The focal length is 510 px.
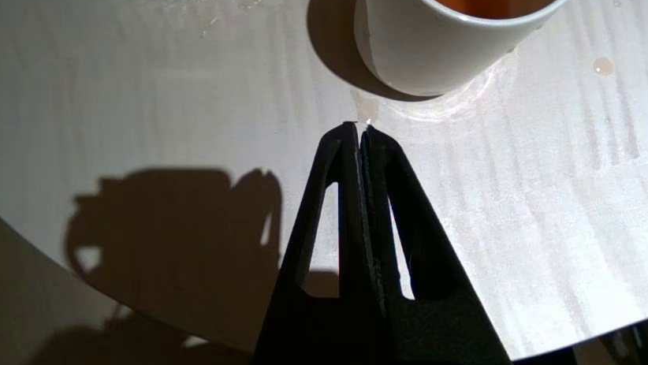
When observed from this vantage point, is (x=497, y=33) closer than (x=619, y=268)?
Yes

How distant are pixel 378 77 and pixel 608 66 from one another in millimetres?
138

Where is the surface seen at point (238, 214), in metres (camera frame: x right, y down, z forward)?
(-0.044, 0.016, 0.260)

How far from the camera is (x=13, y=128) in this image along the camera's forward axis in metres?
0.25

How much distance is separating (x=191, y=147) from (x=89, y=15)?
91 mm

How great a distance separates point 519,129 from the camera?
0.28 m

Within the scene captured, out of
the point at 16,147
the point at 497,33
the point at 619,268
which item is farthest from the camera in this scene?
the point at 619,268

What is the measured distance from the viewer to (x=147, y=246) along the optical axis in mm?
256

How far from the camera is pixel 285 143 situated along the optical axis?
26.6 centimetres

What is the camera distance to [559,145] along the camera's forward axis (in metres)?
0.28

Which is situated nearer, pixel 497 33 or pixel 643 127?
pixel 497 33

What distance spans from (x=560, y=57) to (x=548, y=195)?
0.266 feet

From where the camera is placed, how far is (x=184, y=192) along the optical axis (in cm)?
26.0

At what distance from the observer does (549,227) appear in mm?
271

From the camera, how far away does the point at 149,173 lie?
258 mm

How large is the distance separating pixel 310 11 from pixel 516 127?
13.0 centimetres

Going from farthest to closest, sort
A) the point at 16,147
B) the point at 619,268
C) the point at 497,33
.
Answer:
the point at 619,268
the point at 16,147
the point at 497,33

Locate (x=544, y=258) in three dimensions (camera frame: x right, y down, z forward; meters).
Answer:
(0.115, 0.040, 0.268)

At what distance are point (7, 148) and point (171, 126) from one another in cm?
8.1

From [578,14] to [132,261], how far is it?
0.933ft

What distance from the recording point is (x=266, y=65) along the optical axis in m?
0.27

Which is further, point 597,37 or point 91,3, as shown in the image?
point 597,37

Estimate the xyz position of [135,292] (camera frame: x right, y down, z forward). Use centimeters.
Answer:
(-9.5, 5.5, 25.2)
